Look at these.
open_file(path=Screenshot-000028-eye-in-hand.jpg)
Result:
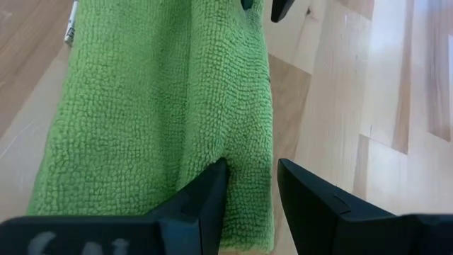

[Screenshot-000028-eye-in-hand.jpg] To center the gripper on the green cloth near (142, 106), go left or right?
left
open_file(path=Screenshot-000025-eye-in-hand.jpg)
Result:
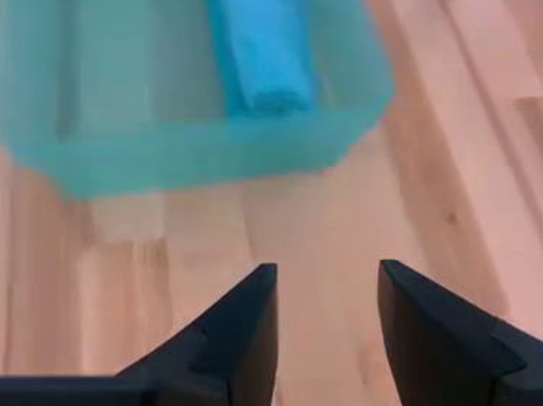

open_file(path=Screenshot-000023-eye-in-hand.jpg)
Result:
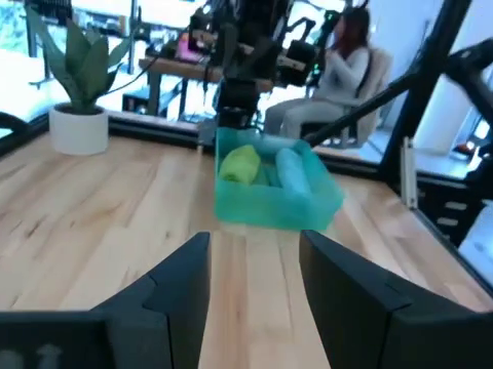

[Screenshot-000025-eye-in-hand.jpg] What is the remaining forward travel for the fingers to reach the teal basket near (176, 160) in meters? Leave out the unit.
0.136
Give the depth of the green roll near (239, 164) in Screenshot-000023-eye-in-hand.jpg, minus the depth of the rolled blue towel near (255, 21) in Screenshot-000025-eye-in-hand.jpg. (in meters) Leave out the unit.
0.258
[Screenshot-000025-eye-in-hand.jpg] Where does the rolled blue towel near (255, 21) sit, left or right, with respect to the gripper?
left
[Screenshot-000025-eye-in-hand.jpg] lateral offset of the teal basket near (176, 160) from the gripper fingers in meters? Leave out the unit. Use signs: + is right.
-0.064
